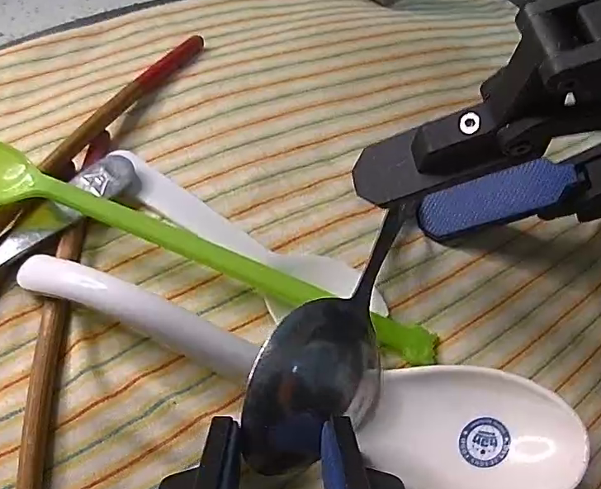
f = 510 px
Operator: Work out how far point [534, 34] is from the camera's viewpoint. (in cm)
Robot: Roughly 9.0 cm from the viewpoint.
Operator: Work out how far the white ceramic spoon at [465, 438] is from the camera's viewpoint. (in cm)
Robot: Roughly 13.1 cm from the viewpoint.
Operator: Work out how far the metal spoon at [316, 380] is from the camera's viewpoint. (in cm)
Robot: Roughly 11.8 cm from the viewpoint.
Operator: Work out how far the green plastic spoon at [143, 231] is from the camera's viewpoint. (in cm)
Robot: Roughly 14.8 cm from the viewpoint.
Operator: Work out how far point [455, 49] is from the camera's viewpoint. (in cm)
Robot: Roughly 27.2 cm from the viewpoint.
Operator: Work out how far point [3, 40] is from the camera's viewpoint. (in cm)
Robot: Roughly 26.8 cm from the viewpoint.
